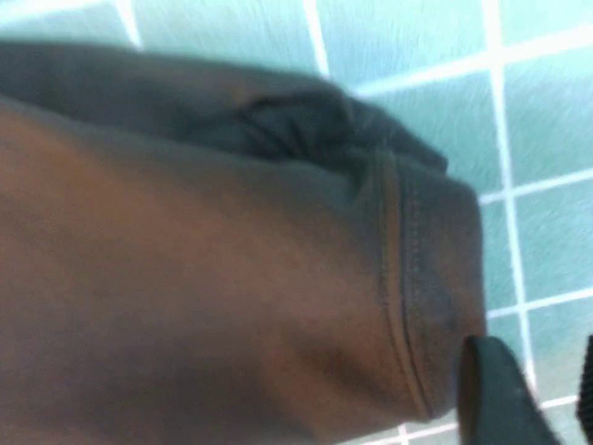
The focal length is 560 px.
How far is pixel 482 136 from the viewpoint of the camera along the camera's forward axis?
165 mm

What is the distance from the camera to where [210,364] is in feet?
0.568

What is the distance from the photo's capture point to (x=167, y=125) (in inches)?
6.45

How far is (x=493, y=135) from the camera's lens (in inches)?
6.48

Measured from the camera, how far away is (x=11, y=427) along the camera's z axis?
18.4 cm

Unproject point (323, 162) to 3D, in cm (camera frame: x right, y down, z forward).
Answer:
(0.8, -1.8, 16.4)

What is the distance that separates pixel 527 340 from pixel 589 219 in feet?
0.146

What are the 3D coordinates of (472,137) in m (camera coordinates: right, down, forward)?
(0.053, -0.026, 0.165)

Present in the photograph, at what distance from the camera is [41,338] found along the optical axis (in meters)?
0.175

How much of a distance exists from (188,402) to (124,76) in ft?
0.324

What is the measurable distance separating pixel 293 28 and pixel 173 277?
0.258 feet

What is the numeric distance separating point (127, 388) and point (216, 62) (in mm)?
102

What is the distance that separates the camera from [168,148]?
0.536 feet

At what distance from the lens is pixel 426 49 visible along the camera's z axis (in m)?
0.158

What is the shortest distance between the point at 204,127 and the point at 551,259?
116 millimetres

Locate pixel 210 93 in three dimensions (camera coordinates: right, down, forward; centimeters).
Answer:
(-2.4, -3.6, 15.9)

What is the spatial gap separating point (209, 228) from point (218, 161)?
19 mm

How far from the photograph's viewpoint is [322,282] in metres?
0.162
